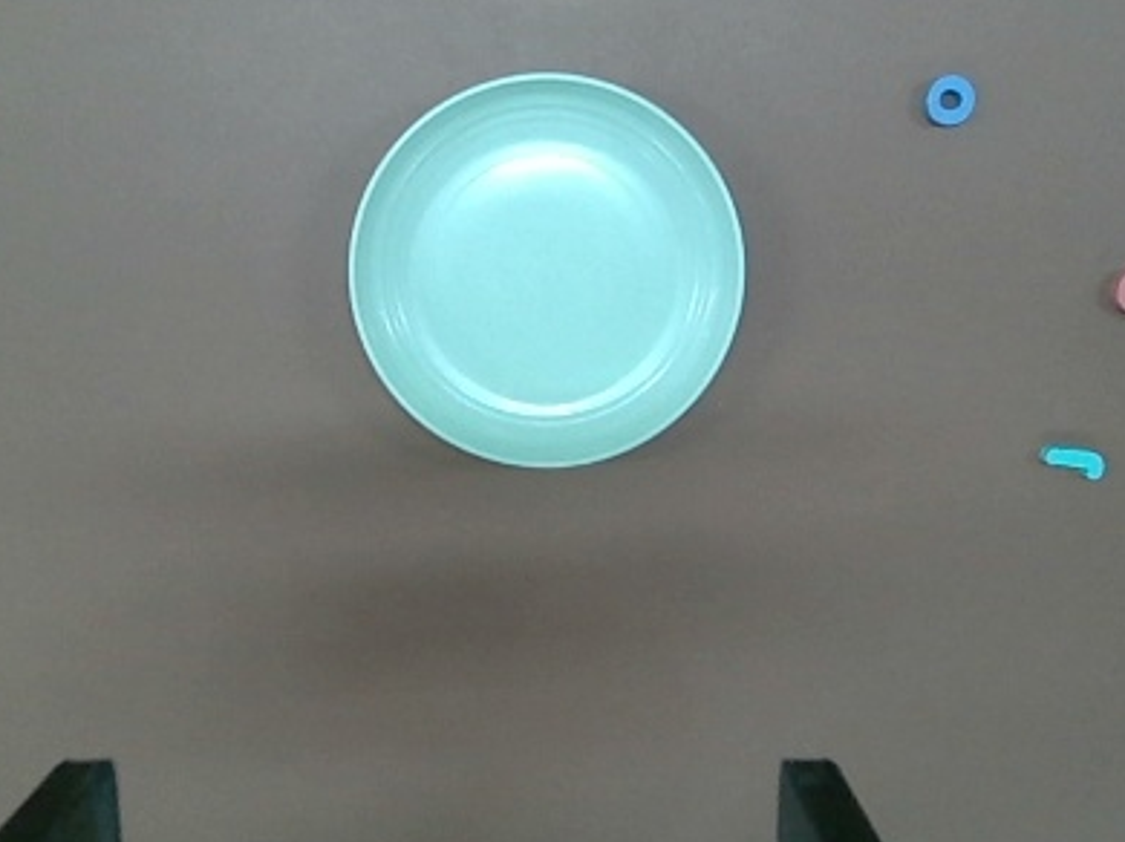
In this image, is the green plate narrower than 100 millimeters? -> no
